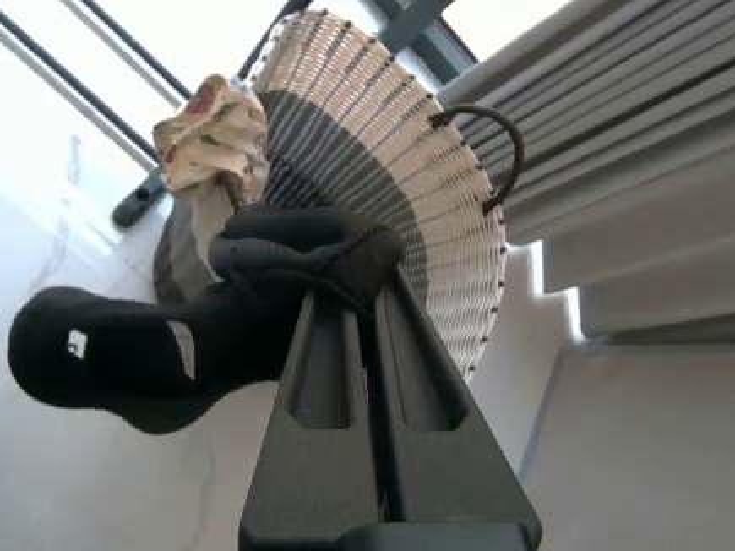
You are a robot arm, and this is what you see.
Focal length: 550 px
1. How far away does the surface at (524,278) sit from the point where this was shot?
144.4 cm from the camera.
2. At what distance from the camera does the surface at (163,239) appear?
About 89.5 cm.
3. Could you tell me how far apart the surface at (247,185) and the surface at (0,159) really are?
My estimate is 53.4 cm.
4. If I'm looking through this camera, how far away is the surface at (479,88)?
It's 120.9 cm away.
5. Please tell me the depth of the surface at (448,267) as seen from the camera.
Maybe 80.2 cm.
